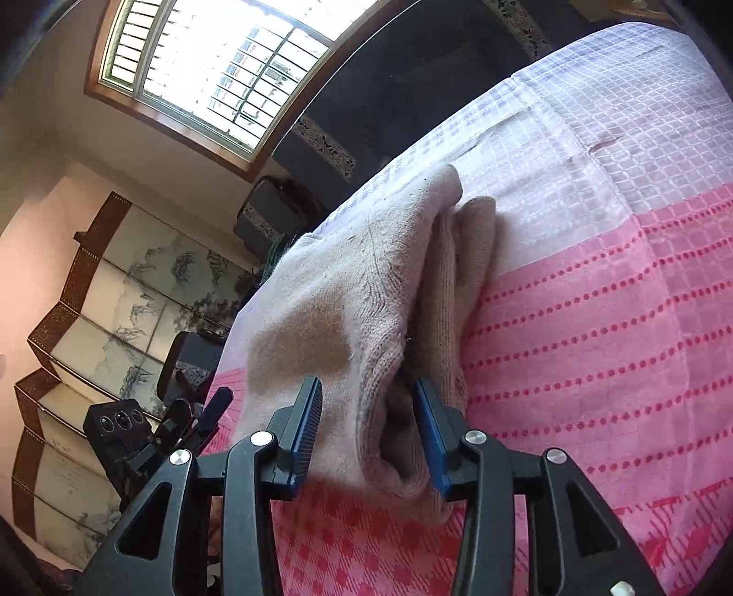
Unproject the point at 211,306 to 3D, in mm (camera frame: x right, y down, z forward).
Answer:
(-1223, -38, 2017)

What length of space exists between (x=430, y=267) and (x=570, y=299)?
81 millimetres

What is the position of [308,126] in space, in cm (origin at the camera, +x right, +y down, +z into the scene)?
(-26.4, -86.5, 110.1)

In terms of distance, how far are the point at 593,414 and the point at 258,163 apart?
186.6 cm

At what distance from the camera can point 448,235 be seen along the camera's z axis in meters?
0.163

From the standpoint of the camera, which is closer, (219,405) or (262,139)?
(219,405)

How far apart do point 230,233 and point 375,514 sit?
235.7 cm

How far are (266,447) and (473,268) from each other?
0.502ft

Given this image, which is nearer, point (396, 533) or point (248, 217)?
point (396, 533)

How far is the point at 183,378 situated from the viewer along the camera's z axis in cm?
147.7

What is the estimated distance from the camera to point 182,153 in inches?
55.61

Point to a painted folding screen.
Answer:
[114,302]

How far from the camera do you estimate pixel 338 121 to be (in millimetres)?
1038

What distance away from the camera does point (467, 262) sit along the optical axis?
0.171 meters

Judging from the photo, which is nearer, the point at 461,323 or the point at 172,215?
the point at 461,323

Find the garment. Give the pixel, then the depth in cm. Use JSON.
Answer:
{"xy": [367, 293], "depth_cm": 14.7}

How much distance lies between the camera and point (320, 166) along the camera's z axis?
125.9cm

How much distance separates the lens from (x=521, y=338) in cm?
13.3

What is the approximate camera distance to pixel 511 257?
16.1 cm
